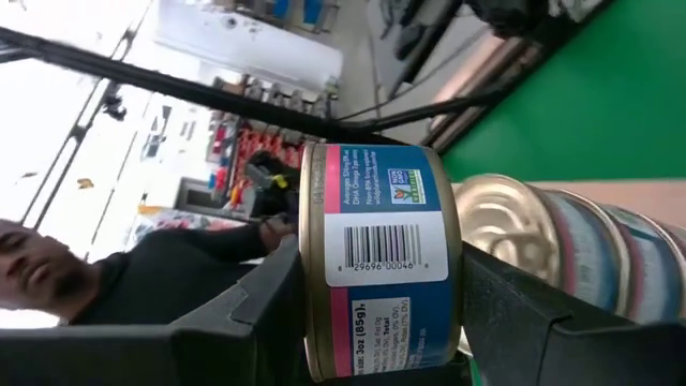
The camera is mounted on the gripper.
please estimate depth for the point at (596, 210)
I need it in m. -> 0.155 meters
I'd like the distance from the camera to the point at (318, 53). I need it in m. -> 4.936 meters
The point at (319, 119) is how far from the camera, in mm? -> 750 millimeters
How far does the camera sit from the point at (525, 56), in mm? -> 623 millimeters
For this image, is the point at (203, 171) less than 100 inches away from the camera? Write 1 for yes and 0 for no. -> 0
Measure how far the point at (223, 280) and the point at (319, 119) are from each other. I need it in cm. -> 42.5 centimeters
